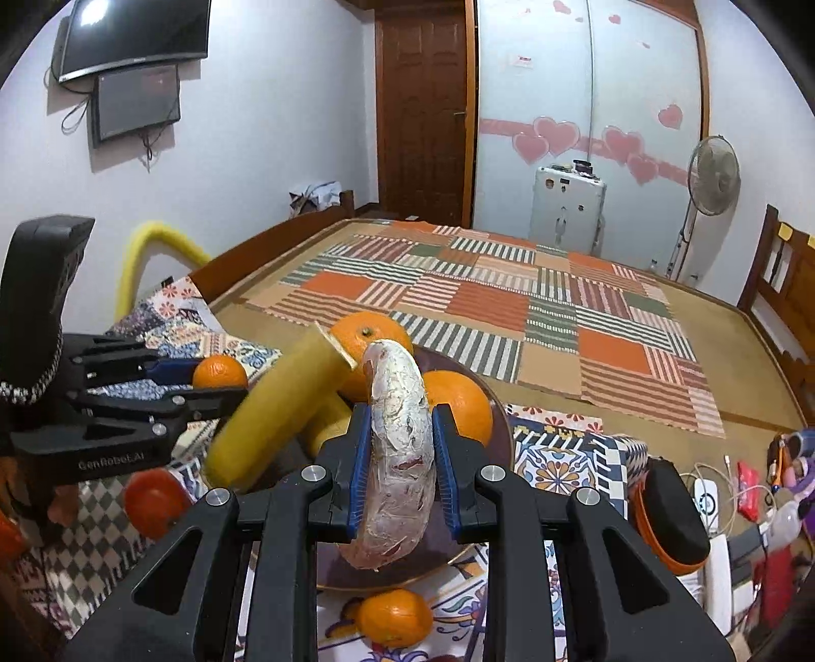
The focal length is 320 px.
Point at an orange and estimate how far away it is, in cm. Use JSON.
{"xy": [445, 387], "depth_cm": 17.0}
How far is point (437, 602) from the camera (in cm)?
12.1
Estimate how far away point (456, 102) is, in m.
1.927
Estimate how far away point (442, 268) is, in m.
0.874
